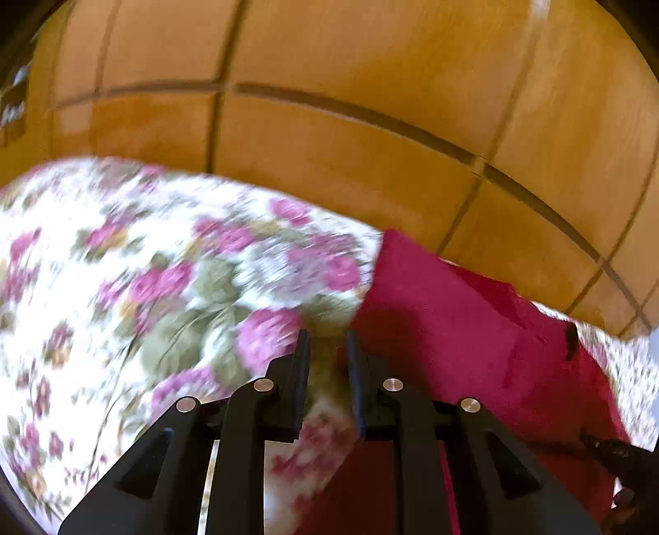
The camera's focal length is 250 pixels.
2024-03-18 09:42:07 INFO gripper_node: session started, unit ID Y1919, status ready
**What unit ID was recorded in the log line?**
The recorded unit ID was Y1919.

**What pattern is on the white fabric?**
Pink flowers with green leaves

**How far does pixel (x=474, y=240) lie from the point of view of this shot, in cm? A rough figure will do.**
roughly 37cm

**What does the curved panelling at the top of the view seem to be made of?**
It seems to be made of smooth, varnished wood.

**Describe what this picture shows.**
Black gripper jaws reach toward a dark red piece of cloth lying on a white floral cover, with a tiled-looking wooden surface behind.

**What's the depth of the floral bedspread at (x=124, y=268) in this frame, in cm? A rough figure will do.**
roughly 16cm

